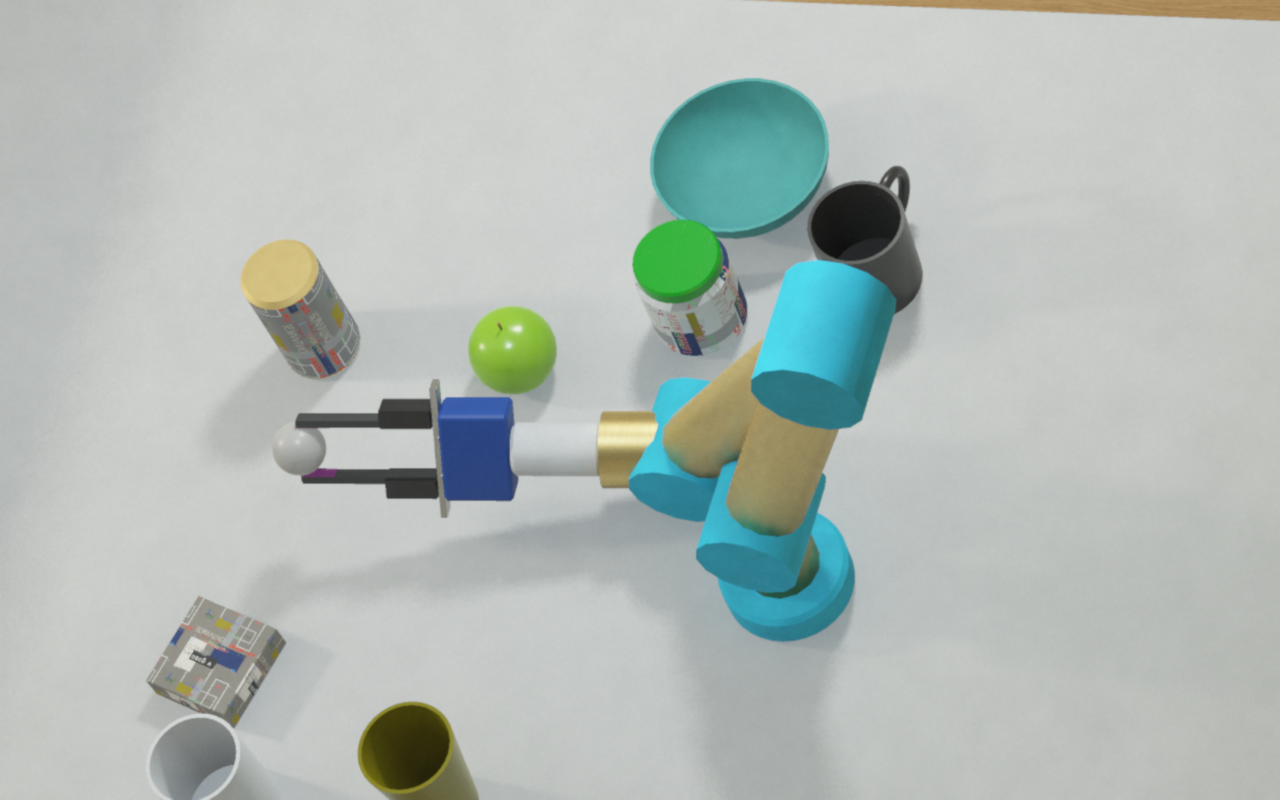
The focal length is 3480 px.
The distance from the camera to the can @ (300, 309) is 9 ft.
The z-distance from the camera to the jar @ (689, 287) is 9 ft.
Straight-line distance, the can @ (300, 309) to the box @ (216, 661): 1 ft.
The range from the camera to the ball @ (298, 449) is 9 ft.
The photo places the box @ (216, 661) at a depth of 9 ft.
The ball @ (298, 449) lies at a distance from the jar @ (689, 287) of about 1 ft.
Measured from the camera, pixel (719, 98) is 10 ft away.
Measured from the camera, pixel (456, 793) is 9 ft away.
